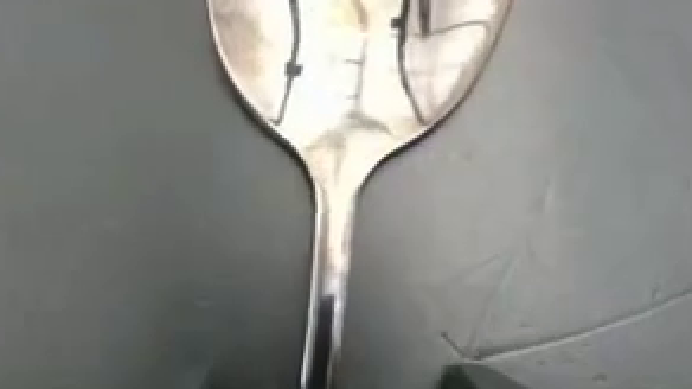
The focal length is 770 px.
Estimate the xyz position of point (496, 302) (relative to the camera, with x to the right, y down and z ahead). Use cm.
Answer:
(1.9, 1.4, 10.1)

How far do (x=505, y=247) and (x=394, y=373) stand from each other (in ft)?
0.071

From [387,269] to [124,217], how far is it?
3.5 cm

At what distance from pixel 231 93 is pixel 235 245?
0.020 m

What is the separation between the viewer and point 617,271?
0.103 metres

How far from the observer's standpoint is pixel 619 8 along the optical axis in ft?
0.355

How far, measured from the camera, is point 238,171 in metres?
0.101

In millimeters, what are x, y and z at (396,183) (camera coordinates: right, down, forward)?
(6, -1, 102)

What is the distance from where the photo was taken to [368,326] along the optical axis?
0.099 metres

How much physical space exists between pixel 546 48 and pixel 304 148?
0.035 meters

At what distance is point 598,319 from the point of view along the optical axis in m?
0.102

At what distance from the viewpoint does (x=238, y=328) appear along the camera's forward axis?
98mm

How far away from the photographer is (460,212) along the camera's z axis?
0.337ft

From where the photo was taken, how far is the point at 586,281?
102mm

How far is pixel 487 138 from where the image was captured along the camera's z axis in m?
0.104

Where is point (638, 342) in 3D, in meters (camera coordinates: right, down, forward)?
(0.037, 0.019, 0.102)

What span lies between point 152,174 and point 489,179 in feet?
0.144

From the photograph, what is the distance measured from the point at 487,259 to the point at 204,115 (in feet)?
0.136
